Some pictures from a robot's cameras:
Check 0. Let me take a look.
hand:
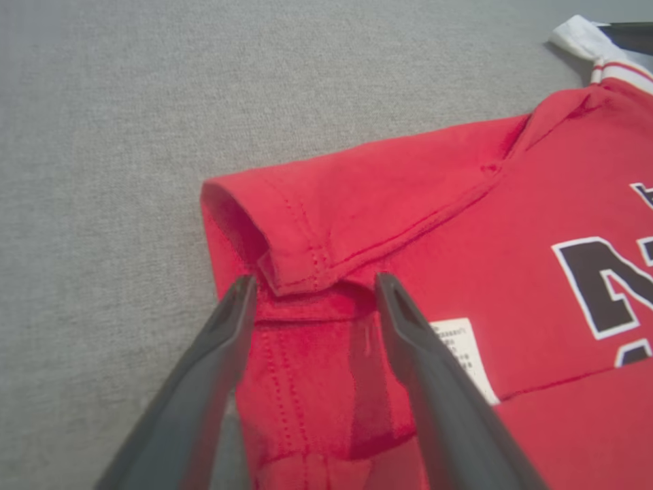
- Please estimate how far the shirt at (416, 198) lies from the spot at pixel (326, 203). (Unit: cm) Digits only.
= 4.3
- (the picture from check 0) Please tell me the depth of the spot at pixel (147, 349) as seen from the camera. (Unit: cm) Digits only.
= 9.9
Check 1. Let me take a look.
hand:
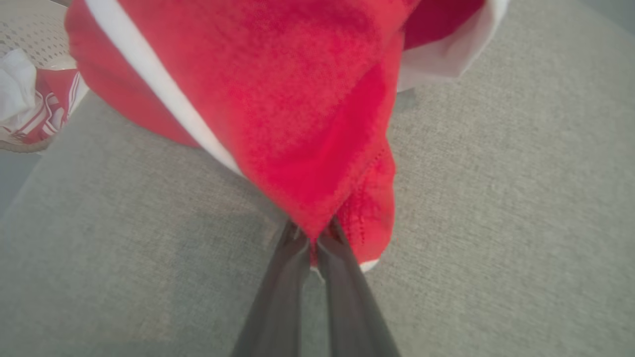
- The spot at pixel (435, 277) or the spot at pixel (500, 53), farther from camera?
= spot at pixel (500, 53)
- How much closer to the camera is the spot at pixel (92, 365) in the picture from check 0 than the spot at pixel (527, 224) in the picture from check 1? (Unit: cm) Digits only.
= 2.7
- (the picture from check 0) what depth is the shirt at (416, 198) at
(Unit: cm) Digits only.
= 13.9
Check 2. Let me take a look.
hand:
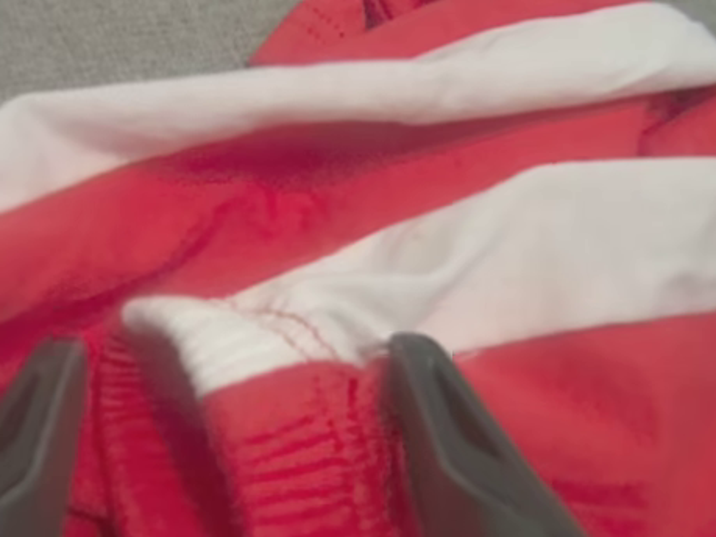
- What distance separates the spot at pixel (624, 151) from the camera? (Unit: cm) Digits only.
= 15.9
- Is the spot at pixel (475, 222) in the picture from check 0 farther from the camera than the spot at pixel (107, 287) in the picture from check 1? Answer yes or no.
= Yes.
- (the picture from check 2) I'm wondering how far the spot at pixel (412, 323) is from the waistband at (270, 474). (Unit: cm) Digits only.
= 3.7
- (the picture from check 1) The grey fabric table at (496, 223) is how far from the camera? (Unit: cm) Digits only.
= 11.8
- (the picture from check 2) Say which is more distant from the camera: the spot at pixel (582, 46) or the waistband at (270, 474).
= spot at pixel (582, 46)
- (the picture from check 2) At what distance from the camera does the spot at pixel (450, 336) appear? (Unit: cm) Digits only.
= 11.7
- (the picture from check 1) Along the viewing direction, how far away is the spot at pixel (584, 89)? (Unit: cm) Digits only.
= 15.2
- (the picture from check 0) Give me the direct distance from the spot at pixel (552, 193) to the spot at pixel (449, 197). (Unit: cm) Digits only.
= 6.5
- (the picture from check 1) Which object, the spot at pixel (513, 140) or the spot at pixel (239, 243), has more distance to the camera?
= spot at pixel (513, 140)
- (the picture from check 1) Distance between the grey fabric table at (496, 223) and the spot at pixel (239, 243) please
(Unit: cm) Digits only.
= 12.2
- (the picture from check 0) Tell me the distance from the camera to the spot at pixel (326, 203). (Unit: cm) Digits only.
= 11.9
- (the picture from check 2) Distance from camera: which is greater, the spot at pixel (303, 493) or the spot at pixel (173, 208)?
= spot at pixel (173, 208)
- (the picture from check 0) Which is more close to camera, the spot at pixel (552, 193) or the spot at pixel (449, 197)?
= spot at pixel (449, 197)
